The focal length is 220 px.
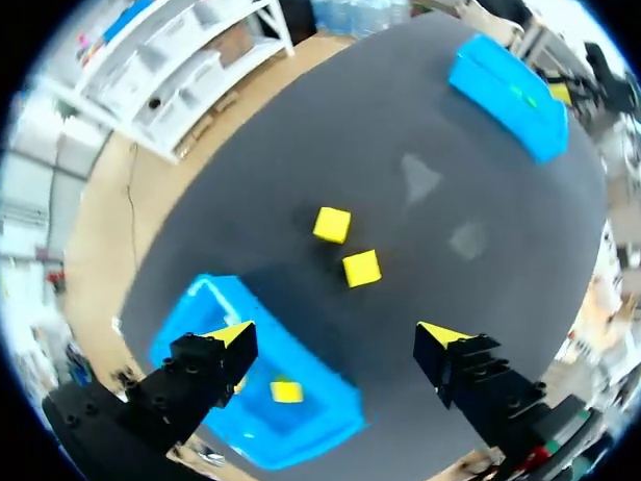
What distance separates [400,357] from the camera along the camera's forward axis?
22.5cm

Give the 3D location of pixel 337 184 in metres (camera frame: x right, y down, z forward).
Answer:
(0.020, -0.068, 0.260)

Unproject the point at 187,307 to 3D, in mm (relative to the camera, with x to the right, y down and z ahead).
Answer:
(-144, 71, 198)

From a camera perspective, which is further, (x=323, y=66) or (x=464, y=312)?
(x=323, y=66)

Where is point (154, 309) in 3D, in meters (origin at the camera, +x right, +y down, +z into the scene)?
(-0.282, 0.113, 0.278)

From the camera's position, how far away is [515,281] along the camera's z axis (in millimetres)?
212

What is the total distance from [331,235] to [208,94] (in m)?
1.383

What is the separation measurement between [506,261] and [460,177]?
0.439 feet

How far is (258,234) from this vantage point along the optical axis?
0.266m

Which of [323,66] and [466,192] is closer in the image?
[466,192]

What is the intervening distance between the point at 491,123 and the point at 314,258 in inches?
14.18

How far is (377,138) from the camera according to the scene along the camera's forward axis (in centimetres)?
26.1

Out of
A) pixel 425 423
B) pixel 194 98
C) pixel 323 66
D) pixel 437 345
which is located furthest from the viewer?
pixel 194 98

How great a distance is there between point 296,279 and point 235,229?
103mm

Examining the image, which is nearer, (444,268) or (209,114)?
(444,268)

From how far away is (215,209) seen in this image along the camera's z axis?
0.278 metres

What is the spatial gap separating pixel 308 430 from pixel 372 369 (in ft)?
0.434

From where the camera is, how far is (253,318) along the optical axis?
0.672 ft

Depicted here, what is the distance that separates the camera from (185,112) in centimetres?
97.3

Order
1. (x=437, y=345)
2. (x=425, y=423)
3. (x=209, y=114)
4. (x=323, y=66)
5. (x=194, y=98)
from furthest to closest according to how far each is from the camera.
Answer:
(x=209, y=114)
(x=194, y=98)
(x=323, y=66)
(x=425, y=423)
(x=437, y=345)

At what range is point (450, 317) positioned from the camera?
22.3cm

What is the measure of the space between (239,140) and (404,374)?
39.2 centimetres

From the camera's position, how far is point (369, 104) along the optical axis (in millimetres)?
269
